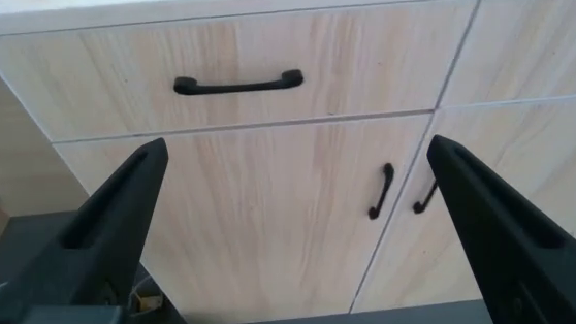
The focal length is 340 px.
depth of point <191, 161> (mm): 436
lens-to-point <532, 88> distance (mm): 422
farther of point <284, 70> and point <535, 175>: point <535, 175>
the drawer located at <256, 69> depth from viewpoint (mm): 334
